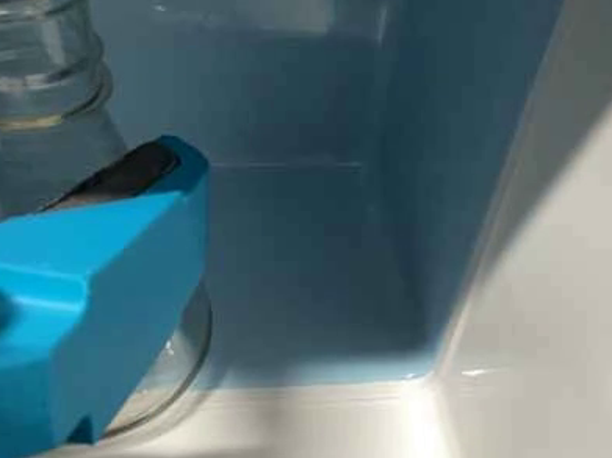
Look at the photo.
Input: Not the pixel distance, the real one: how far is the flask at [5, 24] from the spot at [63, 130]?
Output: About 2.6 centimeters.
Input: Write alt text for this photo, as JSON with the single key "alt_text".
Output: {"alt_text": "A blue gripper finger in front of a clear glass vessel, beside a smooth pale surface partly in bluish shadow."}
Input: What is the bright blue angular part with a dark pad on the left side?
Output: A gripper finger
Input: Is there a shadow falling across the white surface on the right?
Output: Yes
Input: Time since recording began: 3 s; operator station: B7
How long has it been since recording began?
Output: 3 s
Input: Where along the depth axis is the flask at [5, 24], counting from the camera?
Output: About 14.5 centimeters.
